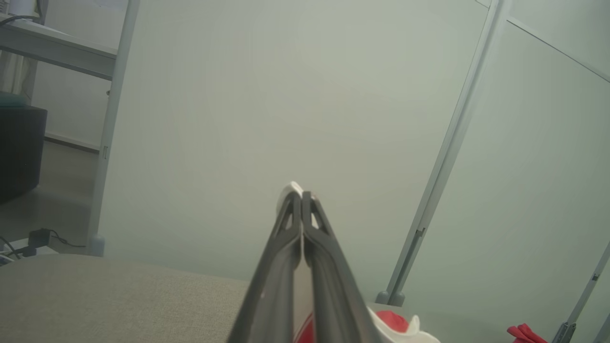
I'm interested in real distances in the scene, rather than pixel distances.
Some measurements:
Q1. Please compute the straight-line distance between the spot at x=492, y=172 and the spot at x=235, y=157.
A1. about 86.2 cm

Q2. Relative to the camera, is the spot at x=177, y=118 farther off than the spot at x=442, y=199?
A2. no

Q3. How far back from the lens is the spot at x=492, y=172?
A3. about 79.3 cm

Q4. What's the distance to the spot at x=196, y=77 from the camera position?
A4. about 61.1 cm

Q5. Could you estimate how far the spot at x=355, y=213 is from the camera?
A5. about 75.7 cm

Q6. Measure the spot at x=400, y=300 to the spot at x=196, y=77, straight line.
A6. about 98.3 cm

